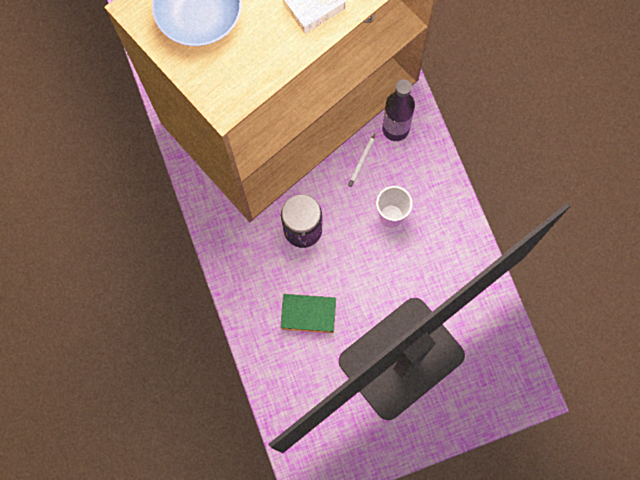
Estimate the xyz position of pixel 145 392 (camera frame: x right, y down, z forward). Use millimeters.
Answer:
(-504, 440, 2783)

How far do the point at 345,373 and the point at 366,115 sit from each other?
55.7 centimetres

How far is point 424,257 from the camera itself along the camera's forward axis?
201.5 cm

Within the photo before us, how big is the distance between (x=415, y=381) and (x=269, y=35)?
0.78 metres

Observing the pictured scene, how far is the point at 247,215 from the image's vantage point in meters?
1.98

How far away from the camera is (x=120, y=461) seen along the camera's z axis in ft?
8.98

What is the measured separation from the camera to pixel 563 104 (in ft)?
9.78

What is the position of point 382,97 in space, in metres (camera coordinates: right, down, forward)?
(0.136, -0.309, 2.091)

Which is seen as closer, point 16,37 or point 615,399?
point 615,399

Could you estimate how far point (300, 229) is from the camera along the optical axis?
6.209 feet

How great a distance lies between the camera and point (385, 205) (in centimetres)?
202.7

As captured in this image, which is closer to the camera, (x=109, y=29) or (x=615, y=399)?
(x=615, y=399)

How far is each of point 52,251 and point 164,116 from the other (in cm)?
109.4

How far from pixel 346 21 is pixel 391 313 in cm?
66.2

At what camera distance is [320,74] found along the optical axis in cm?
182.3

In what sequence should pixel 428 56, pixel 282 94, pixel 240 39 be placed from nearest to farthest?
pixel 240 39 → pixel 282 94 → pixel 428 56

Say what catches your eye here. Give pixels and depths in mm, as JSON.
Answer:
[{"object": "cup", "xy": [393, 206], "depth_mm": 2038}, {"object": "bottle", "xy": [398, 112], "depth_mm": 1928}]

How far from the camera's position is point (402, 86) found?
185.9 cm
